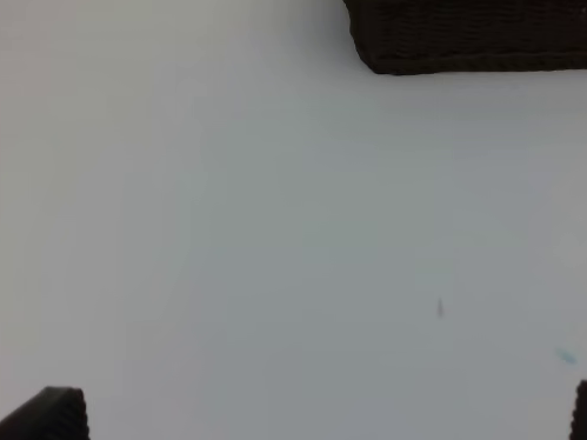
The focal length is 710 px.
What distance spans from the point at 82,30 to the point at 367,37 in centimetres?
23.1

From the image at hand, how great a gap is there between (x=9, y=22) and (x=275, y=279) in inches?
12.83

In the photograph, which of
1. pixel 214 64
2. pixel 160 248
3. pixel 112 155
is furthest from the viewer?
pixel 214 64

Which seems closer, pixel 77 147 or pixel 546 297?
pixel 546 297

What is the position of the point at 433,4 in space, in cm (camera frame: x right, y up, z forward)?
(9.2, 14.1, 47.1)

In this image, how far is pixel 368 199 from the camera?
46.6cm

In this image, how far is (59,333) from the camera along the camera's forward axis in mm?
413

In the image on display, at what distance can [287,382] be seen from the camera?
0.39 m

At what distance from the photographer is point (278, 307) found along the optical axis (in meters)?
0.42

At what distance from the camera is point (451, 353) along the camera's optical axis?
399mm

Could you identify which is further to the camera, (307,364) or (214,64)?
(214,64)

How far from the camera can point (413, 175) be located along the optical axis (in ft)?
1.57

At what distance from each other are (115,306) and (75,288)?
2.9 centimetres

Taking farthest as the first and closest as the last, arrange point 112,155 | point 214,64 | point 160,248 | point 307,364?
point 214,64
point 112,155
point 160,248
point 307,364

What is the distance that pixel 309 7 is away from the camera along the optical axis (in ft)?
1.92

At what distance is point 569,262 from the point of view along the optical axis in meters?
0.43

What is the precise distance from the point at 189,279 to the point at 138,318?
0.04m

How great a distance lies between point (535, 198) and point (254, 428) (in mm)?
233

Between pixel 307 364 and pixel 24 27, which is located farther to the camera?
pixel 24 27

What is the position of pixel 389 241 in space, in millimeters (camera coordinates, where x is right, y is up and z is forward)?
(60, -14, 446)

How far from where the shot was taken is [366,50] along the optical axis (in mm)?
517

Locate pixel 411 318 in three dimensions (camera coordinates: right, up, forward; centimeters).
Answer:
(6.8, -5.7, 41.3)

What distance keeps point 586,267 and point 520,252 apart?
1.52 inches
